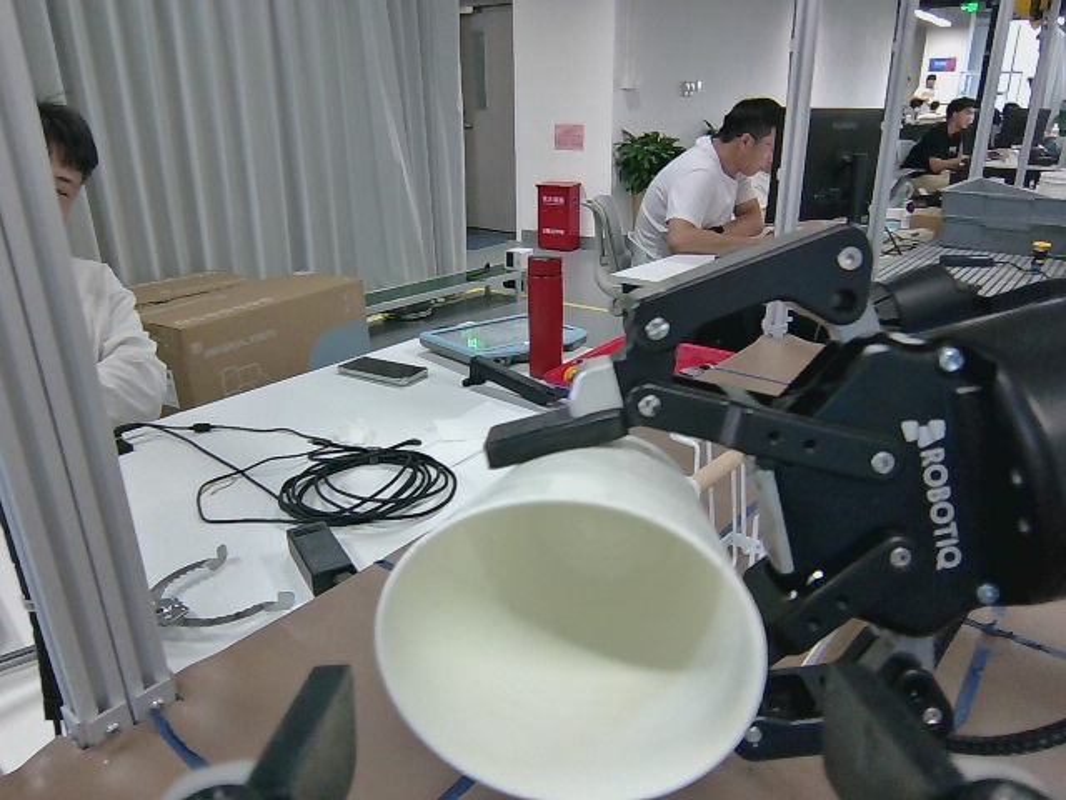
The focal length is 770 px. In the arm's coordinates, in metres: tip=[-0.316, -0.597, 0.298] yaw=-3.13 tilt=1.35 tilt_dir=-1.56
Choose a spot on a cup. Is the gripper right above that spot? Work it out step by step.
Cup: pixel (572, 640)
Where the gripper would land: (597, 680)
Error right in the picture ≈ -0.002 m
Error up in the picture ≈ 0.052 m
Picture right, in the arm's axes = (cos(yaw), sin(yaw)) = (cos(-3.13), sin(-3.13)) = (-1.000, -0.012)
Picture up, in the arm's axes = (-sin(yaw), cos(yaw)) = (0.012, -1.000)
Move = error right * picture right + error up * picture up = -0.002 * (-1.000, -0.012) + 0.052 * (0.012, -1.000) = (0.003, -0.052) m
Target = tip + move = (-0.316, -0.597) + (0.003, -0.052) = (-0.313, -0.649) m
Distance to move = sqrt(0.003^2 + (-0.052)^2) = 0.052 m
Lined up (within 0.02 m)? 0.052 >= 0.02, so no
